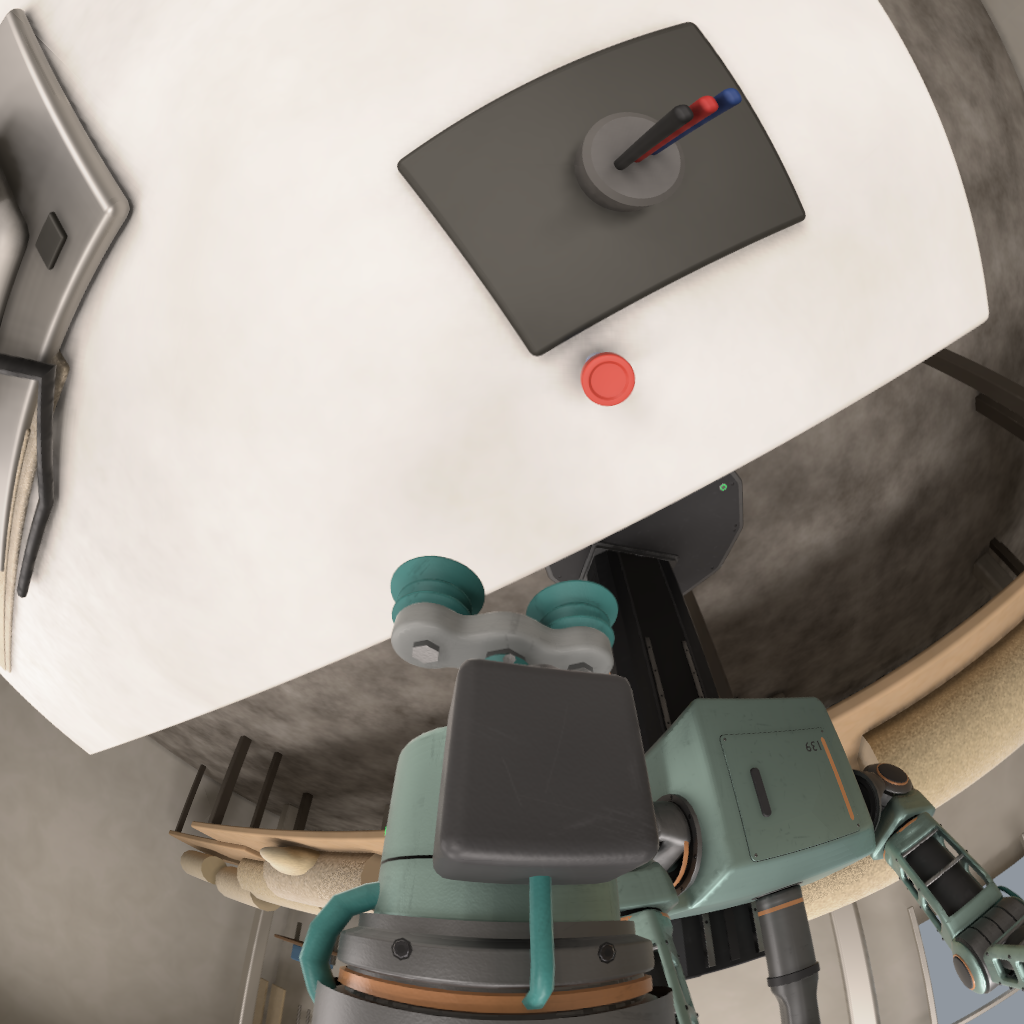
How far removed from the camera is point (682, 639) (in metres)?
0.875

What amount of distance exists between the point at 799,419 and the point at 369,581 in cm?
50.0

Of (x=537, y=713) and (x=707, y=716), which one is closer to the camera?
(x=537, y=713)

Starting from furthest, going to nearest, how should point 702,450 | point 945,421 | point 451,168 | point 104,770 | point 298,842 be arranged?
1. point 104,770
2. point 298,842
3. point 945,421
4. point 702,450
5. point 451,168

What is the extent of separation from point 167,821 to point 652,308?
4872mm

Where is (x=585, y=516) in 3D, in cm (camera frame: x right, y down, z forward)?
(7.4, 0.5, 44.1)

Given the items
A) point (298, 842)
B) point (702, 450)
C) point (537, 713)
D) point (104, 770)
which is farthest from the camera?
point (104, 770)

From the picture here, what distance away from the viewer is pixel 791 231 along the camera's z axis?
0.278 metres

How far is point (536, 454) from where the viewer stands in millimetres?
405

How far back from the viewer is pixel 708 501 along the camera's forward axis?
1037mm

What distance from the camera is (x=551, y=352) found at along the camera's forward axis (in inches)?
13.90

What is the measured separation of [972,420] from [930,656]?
1.192 meters

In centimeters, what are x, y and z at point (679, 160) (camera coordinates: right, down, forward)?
(10.9, -22.9, 21.1)

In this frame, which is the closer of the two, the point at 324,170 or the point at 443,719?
the point at 324,170

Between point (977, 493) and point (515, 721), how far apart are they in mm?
2513

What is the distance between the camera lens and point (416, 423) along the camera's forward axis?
0.389m

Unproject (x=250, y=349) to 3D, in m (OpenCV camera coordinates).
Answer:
(-0.244, -0.152, 0.346)

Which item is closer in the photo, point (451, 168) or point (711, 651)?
point (451, 168)

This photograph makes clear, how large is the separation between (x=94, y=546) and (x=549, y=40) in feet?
2.838

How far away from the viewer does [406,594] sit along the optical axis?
5.19 inches

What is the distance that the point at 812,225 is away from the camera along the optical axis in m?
0.271

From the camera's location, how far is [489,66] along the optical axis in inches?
8.61

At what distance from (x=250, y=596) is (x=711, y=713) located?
62.5 cm
